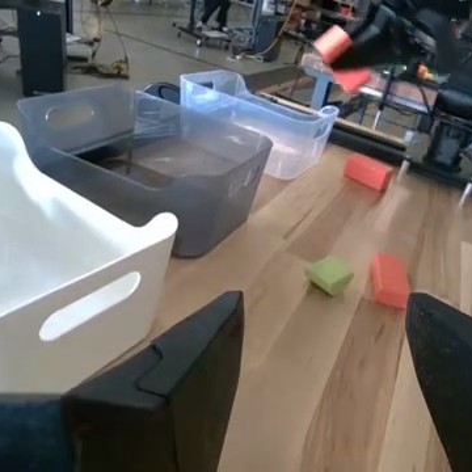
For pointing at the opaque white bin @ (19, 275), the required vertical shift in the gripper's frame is down.
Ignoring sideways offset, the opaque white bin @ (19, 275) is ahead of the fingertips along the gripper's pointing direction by 17.4 cm.
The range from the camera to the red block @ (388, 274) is 39.3 cm.
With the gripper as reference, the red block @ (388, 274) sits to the right.
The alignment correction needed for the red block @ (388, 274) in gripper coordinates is 7.6 cm to the right and 10.9 cm down.
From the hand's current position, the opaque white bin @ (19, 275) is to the left.
